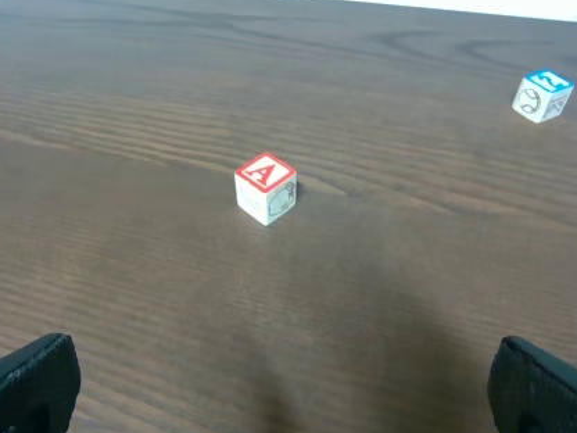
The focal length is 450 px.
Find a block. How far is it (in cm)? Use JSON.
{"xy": [267, 175], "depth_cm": 28.8}
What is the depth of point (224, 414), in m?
0.214
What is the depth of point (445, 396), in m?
0.219
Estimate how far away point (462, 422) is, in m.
0.211
